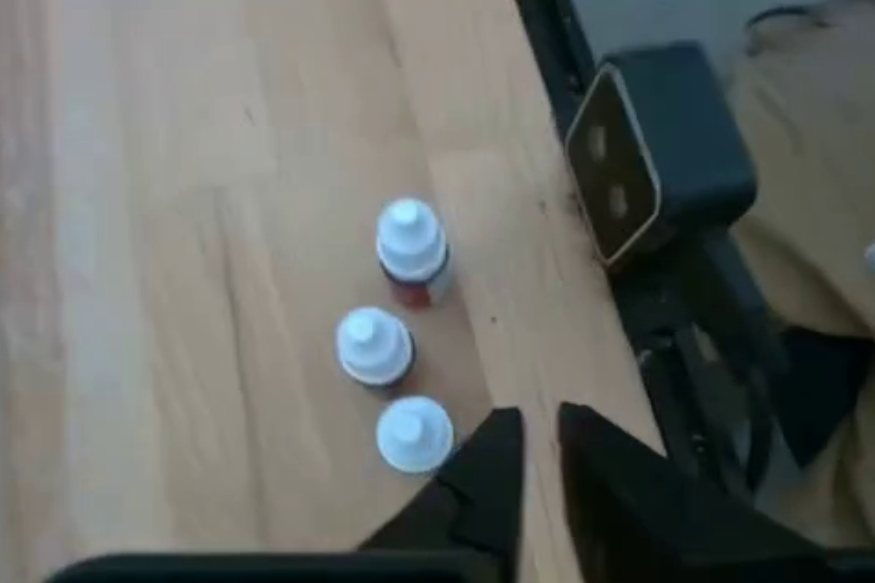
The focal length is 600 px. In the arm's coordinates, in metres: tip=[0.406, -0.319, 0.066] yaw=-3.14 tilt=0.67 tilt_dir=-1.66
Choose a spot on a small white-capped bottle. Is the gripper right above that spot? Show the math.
Small white-capped bottle: at (411, 235)
Where the gripper would land: (500, 452)
Offset right in the image ≈ -0.025 m
Offset up in the image ≈ 0.045 m
Image right, in the arm's axes = (cos(yaw), sin(yaw)) = (cos(-3.14), sin(-3.14)) = (-1.000, -0.002)
Image up, in the arm's axes = (-sin(yaw), cos(yaw)) = (0.002, -1.000)
Move = offset right × image right + offset up × image up = -0.025 × (-1.000, -0.002) + 0.045 × (0.002, -1.000) = (0.025, -0.045) m
Target = tip + move = (0.406, -0.319) + (0.025, -0.045) = (0.431, -0.364) m
Distance to move = √(0.025² + (-0.045)²) = 0.051 m
Lined up (within 0.02 m)? 0.051 ≥ 0.02, so no
